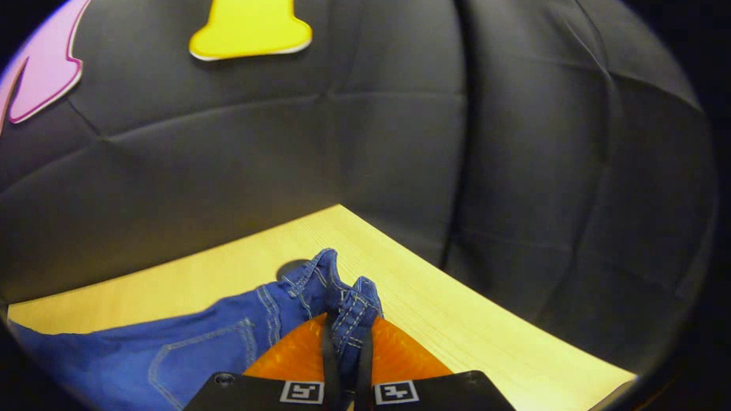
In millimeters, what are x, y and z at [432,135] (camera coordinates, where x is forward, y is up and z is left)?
(385, 128, -111)

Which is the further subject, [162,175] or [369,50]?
[369,50]

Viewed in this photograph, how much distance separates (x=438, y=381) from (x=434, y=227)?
42.3 cm

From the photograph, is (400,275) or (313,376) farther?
(400,275)

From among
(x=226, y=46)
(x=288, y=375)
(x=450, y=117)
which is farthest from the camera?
(x=450, y=117)

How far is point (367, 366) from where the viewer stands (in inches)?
3.18

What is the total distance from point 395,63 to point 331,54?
0.096 meters

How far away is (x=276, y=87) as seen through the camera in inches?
11.49

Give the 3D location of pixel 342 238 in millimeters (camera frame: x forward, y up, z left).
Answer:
(374, -56, 34)

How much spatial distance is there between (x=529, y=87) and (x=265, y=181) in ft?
1.551

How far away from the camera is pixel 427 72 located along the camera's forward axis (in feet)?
1.032

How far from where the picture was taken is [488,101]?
0.369 meters

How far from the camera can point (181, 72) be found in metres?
0.202

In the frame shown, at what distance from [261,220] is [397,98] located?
31.0 cm

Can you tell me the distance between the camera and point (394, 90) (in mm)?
347

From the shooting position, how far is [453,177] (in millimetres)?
441

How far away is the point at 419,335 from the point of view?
207mm
